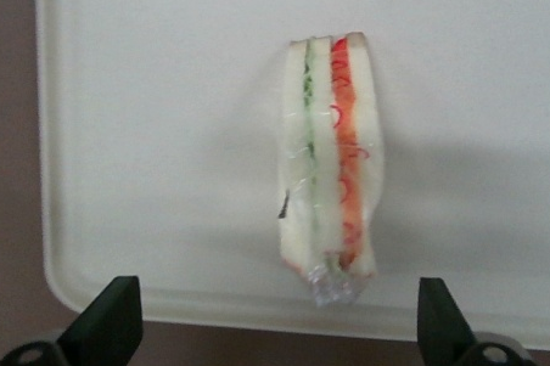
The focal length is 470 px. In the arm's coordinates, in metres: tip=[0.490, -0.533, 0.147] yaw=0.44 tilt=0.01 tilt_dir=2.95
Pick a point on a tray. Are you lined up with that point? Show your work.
Tray: at (518, 44)
Spot straight below the gripper: (295, 202)
Gap right in the picture ≈ 0.137 m
Gap up in the picture ≈ 0.084 m
Picture right, in the arm's axes = (cos(yaw), sin(yaw)) = (cos(0.44), sin(0.44)) = (0.905, 0.426)
Picture up, in the arm's axes = (-sin(yaw), cos(yaw)) = (-0.426, 0.905)
Move = gap right * picture right + gap up * picture up = 0.137 * (0.905, 0.426) + 0.084 * (-0.426, 0.905) = (0.088, 0.134) m
Goal = tip + move = (0.490, -0.533) + (0.088, 0.134) = (0.578, -0.399) m
Length of the move = sqrt(0.088^2 + 0.134^2) = 0.160 m
Lined up (within 0.02 m)? 0.160 >= 0.02, so no
